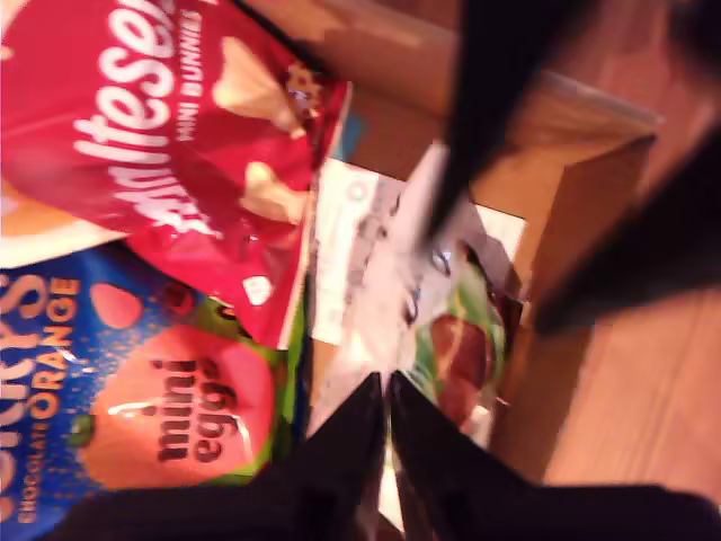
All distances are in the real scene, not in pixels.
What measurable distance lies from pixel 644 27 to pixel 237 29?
0.630 ft

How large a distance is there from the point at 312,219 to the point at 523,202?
9.9cm

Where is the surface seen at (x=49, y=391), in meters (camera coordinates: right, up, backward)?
(-0.108, -0.039, -0.174)

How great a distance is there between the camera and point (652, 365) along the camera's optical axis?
0.25 metres

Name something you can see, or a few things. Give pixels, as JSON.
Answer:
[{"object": "white Galaxy bag", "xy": [394, 283]}]

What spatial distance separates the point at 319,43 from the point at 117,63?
0.07 meters

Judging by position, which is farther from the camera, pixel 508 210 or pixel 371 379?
pixel 508 210

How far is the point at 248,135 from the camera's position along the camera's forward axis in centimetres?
18.3

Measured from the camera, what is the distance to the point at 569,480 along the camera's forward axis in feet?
0.82

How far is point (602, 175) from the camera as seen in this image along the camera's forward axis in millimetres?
207

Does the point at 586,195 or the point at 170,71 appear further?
the point at 586,195

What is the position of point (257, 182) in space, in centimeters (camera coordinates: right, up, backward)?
(-4.2, 3.6, -19.2)

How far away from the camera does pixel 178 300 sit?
0.638 ft

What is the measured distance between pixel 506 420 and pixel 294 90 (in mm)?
170

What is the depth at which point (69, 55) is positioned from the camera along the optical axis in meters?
0.14

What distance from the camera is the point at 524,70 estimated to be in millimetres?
96

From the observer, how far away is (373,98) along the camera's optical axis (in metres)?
0.23

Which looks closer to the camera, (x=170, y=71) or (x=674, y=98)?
(x=170, y=71)
